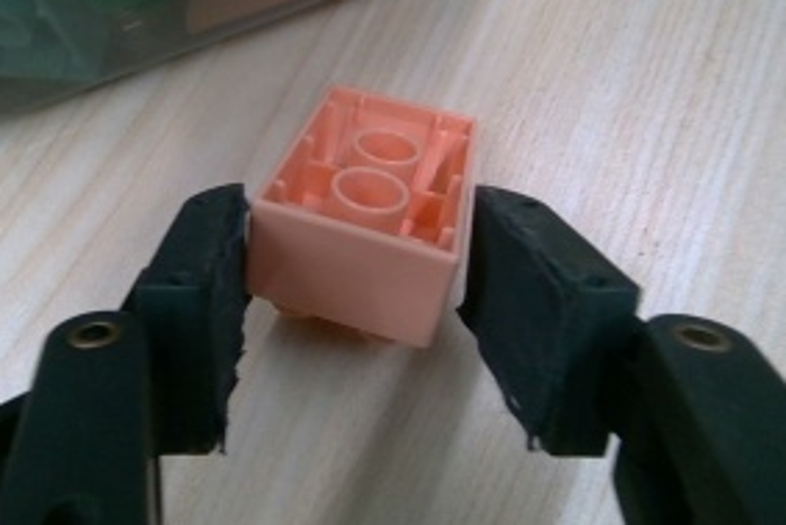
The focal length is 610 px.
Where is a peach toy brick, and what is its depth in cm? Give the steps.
Location: (359, 209)
Endpoints: (262, 187), (464, 237)
Apparent size = √((464 − 262)² + (237 − 187)²) = 208 px
True size ≈ 3.0 cm
Distance = focal length × true size ÷ apparent size = 610 × 3.0 ÷ 208 = 8.8 cm
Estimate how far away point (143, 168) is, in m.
0.134
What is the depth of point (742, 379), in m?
0.060
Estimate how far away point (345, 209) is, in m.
0.088
